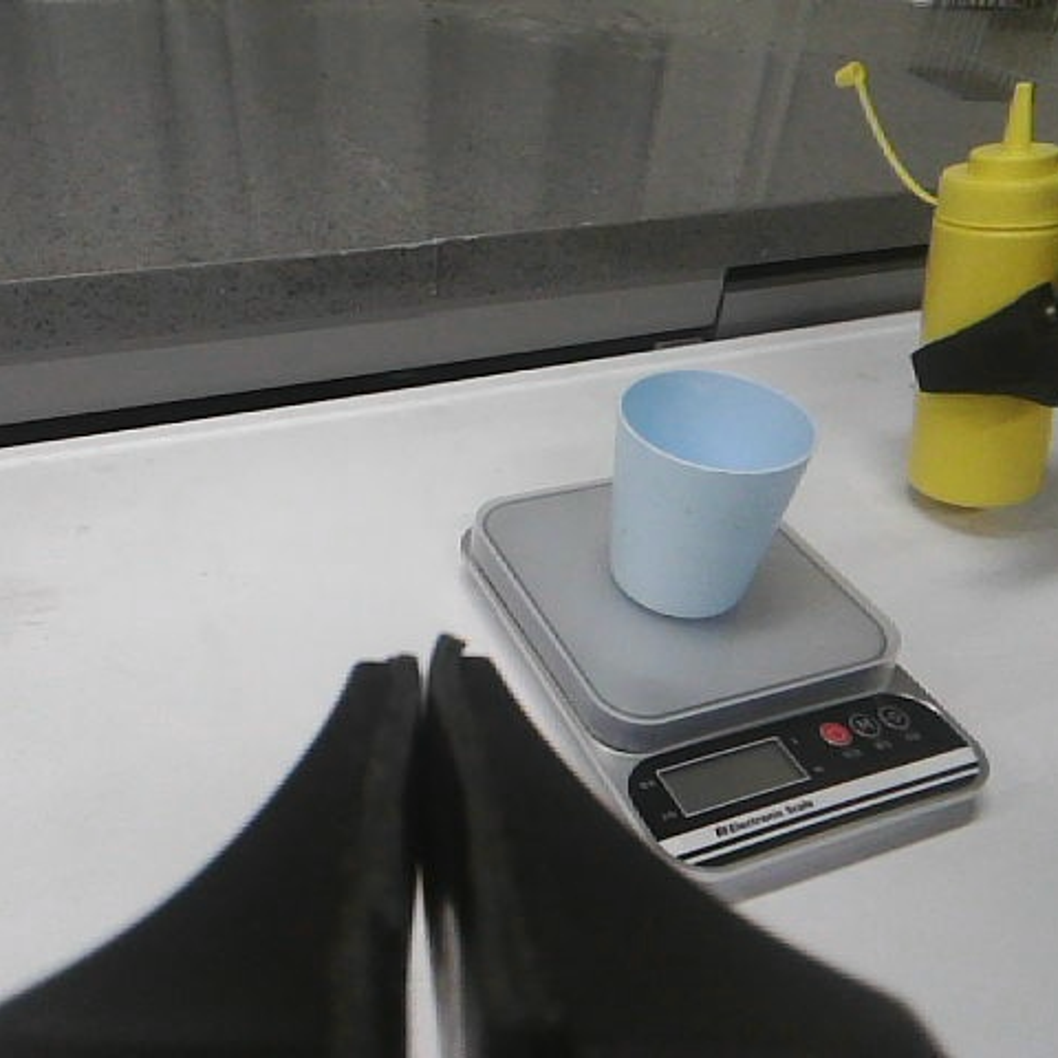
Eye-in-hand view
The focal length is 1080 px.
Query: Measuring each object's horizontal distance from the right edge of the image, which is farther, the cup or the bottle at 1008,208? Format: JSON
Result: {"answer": "the cup"}
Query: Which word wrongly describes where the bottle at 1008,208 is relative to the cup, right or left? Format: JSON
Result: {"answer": "left"}
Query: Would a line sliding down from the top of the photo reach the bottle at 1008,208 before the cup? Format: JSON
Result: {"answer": "yes"}
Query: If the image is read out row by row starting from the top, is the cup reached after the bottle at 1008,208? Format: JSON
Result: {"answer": "yes"}
